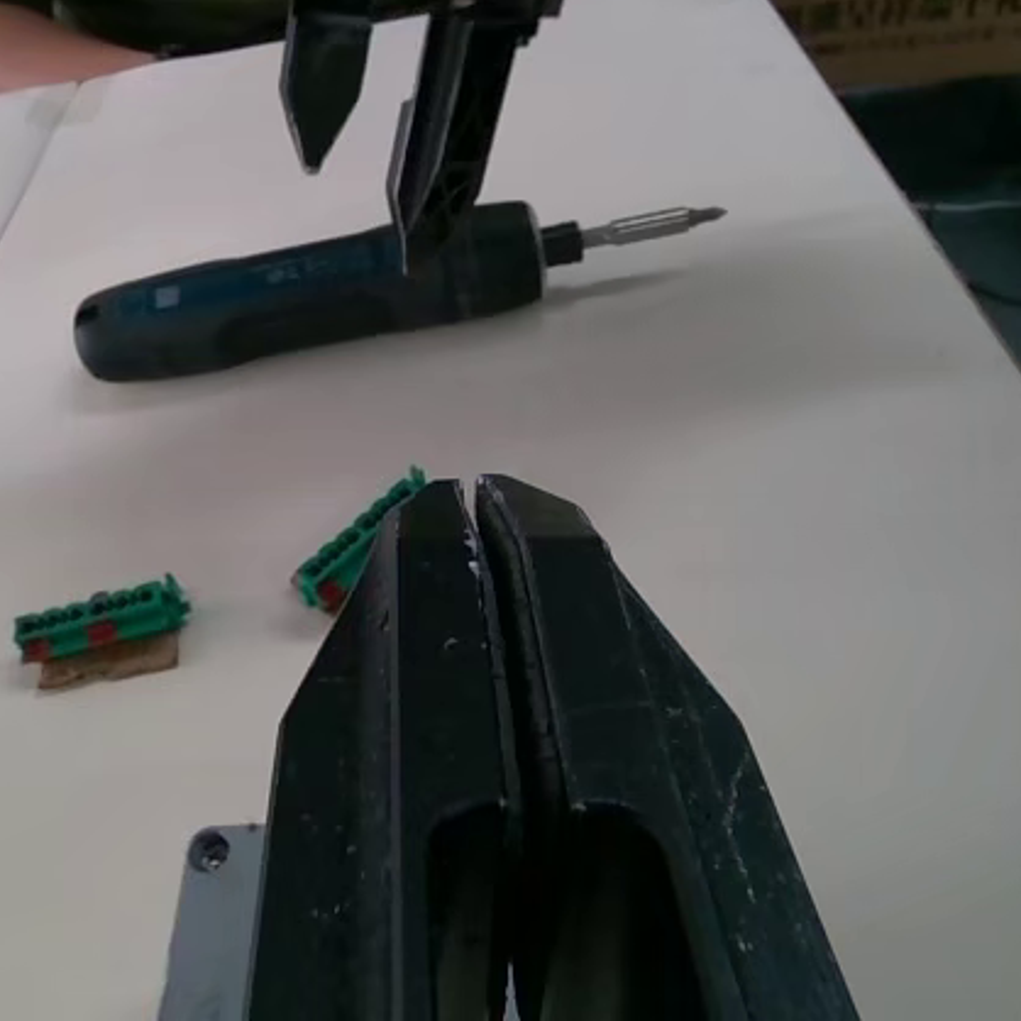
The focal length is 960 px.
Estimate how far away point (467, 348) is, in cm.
34.5
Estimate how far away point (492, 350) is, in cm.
34.2
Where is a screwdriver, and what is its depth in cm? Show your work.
Location: (221, 313)
Edges: (76, 346), (724, 210)
Size in the image = √((724 − 76)² + (346 − 210)²) = 662 px
Physical size ≈ 24.0 cm
Depth = focal length × physical size ÷ size in the image = 960 × 24.0 ÷ 662 = 34.8 cm
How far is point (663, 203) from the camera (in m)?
0.382
